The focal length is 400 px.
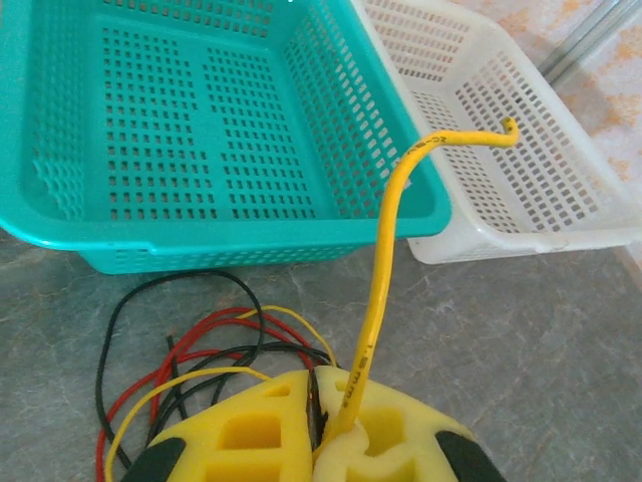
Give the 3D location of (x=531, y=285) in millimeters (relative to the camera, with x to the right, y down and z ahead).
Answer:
(240, 49, 438)

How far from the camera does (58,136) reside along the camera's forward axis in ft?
0.778

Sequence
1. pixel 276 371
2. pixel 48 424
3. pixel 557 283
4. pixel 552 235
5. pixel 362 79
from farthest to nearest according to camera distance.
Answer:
pixel 557 283, pixel 362 79, pixel 552 235, pixel 276 371, pixel 48 424

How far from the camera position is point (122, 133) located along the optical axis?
1.056 ft

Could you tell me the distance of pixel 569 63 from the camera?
2.098 ft

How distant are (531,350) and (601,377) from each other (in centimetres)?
9.4

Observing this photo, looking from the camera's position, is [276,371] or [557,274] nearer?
[276,371]

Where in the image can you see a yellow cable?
[379,291]

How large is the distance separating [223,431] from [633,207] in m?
0.482

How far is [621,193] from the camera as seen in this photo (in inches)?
16.14

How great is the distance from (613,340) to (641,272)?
19.6cm

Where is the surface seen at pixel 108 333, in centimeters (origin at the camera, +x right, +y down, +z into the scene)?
(-12.5, 5.6, 23.7)

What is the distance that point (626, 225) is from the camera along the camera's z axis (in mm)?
396

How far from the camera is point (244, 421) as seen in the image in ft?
0.234

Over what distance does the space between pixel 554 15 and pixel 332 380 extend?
716 mm

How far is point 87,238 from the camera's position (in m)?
0.164

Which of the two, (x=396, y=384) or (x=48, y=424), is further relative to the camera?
(x=396, y=384)

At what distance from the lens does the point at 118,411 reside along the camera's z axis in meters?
0.227
